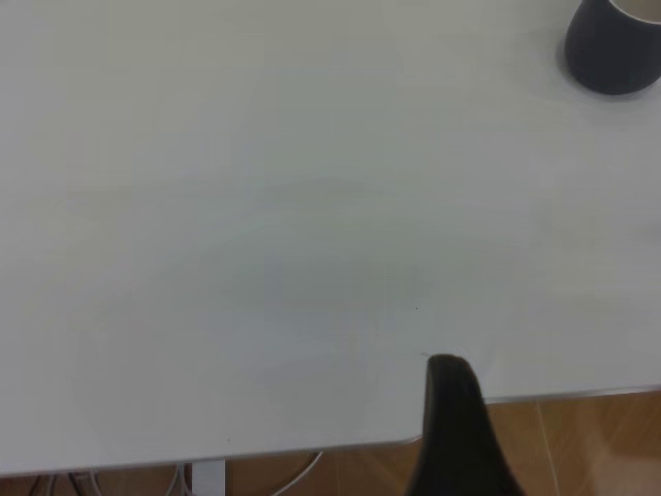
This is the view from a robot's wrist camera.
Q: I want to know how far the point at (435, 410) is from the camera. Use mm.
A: 103 millimeters
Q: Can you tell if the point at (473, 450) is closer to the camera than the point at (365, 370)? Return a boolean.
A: True
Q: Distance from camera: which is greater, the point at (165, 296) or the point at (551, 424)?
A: The point at (551, 424)
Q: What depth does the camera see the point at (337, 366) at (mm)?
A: 423 millimeters
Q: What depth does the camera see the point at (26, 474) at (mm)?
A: 399 millimeters
